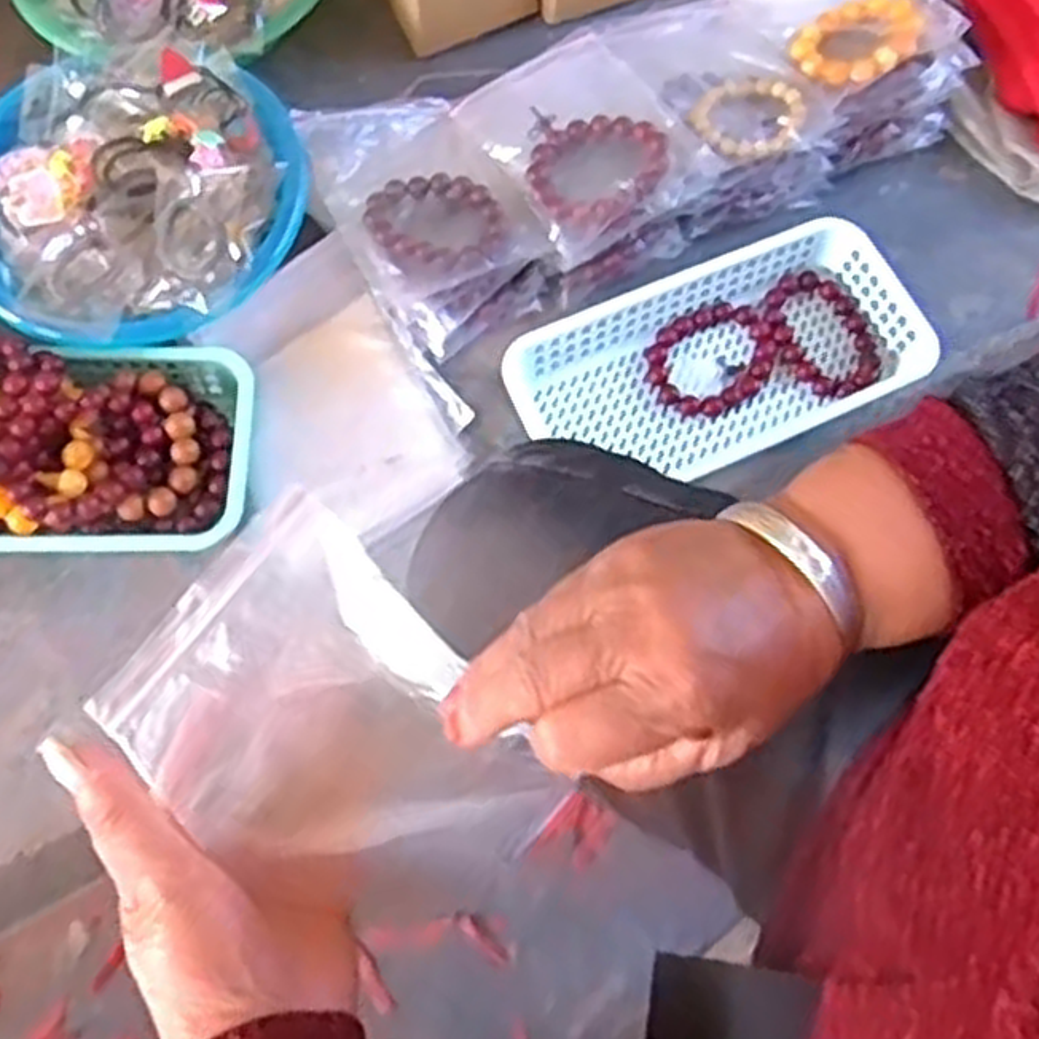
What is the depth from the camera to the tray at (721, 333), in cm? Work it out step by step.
Edge pixels: (526, 436), (903, 283)
Actual size across the view ≈ 26.8 cm
Size in pixels = √((903 - 526)² + (436 - 283)²) = 407 px
Focal length ≈ 1110 px
Depth = focal length · actual size / size in pixels = 1110 · 26.8 / 407 = 73.1 cm
